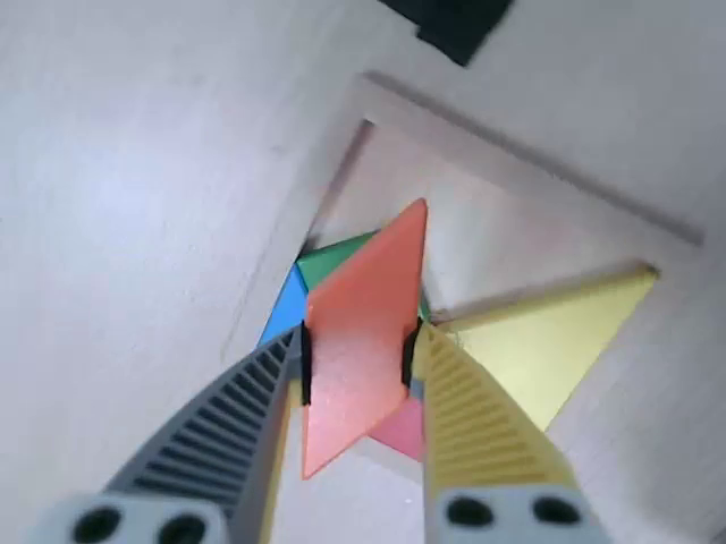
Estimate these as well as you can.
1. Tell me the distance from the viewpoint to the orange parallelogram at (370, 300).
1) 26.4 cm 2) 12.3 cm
2
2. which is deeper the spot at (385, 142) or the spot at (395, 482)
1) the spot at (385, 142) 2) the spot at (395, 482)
2
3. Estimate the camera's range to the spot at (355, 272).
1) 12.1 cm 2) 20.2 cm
1
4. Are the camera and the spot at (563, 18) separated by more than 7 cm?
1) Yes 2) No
1
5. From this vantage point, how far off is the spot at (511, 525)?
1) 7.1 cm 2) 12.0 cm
1
